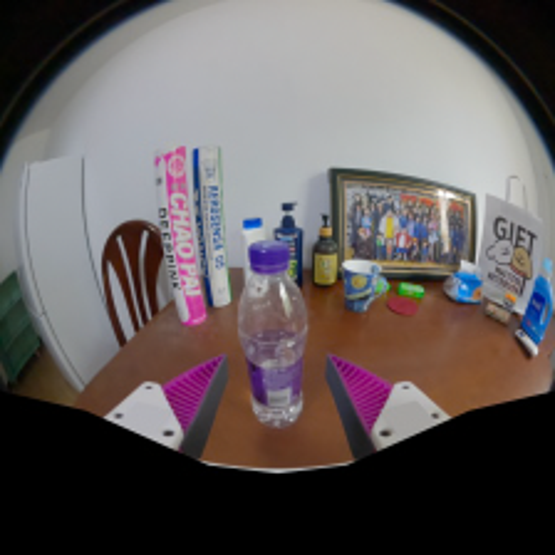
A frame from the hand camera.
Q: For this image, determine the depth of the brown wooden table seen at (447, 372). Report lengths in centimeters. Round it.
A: 26 cm
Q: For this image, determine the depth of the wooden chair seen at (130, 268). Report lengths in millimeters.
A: 676 mm
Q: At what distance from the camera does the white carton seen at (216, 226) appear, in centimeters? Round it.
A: 46 cm
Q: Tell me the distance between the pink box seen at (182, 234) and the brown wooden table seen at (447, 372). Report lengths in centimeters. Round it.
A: 56 cm
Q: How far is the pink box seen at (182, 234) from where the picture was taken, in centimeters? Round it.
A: 38 cm
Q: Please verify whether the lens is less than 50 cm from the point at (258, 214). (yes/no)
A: No
